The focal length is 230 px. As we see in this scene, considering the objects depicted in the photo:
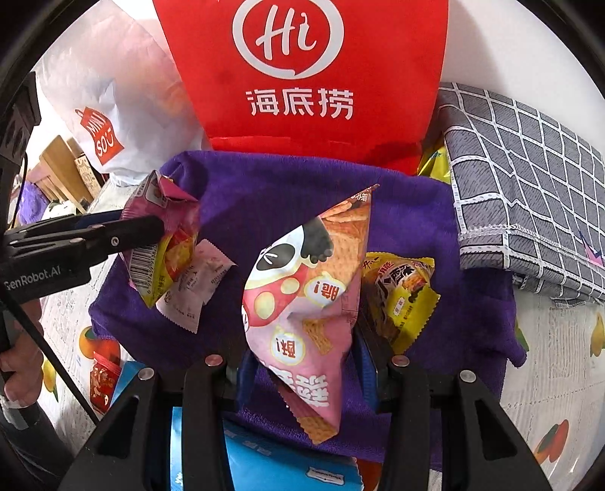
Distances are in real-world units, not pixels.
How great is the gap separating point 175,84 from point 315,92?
178 mm

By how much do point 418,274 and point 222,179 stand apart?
21.6cm

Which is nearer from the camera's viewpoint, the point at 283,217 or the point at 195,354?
the point at 195,354

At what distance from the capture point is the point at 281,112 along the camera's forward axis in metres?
0.175

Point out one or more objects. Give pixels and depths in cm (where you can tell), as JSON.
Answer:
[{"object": "small pale sachet", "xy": [200, 287], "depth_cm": 16.5}, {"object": "grey checked cloth", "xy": [529, 181]}, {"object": "towel", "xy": [264, 181], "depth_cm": 22.5}, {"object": "yellow snack packet", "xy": [401, 298], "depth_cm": 11.3}, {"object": "pink panda snack bag", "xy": [302, 302], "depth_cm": 7.8}, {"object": "blue box", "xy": [272, 464]}]

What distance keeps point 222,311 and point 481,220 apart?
0.206 m

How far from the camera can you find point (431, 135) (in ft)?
0.626

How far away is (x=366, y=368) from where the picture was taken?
0.080 metres

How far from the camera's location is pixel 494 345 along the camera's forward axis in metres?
0.109

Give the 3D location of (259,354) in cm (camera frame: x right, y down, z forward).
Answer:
(-1.7, 3.6, 7.9)

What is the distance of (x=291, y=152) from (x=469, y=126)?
0.591ft

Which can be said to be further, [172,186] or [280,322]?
[172,186]

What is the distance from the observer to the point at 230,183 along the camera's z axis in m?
0.233

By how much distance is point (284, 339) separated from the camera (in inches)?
2.98

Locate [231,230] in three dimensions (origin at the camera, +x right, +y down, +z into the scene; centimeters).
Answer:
(-7.1, -2.4, 20.8)

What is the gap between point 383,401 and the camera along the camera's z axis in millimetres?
62

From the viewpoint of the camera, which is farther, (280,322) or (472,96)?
(472,96)

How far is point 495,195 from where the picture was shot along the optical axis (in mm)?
127
